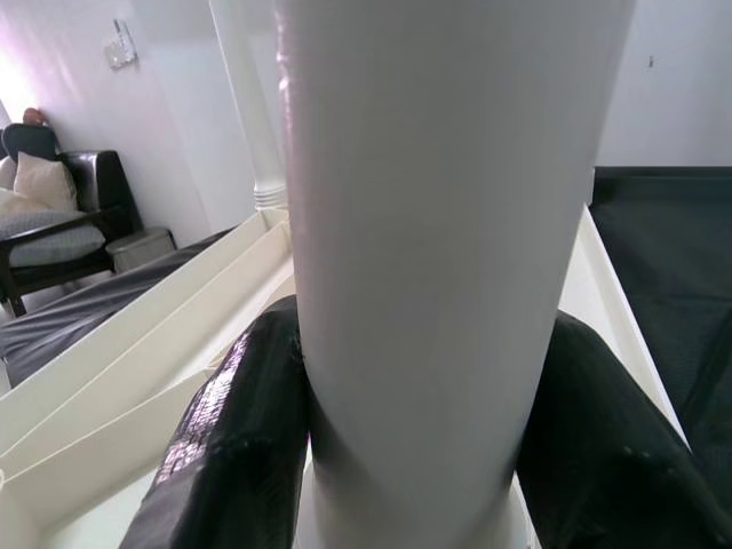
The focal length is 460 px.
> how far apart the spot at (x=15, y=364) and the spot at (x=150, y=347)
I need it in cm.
20.6 cm
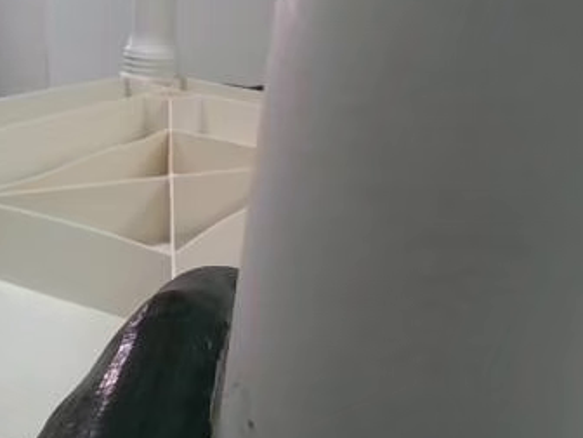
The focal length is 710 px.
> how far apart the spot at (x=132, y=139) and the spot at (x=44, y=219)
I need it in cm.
21.1 cm
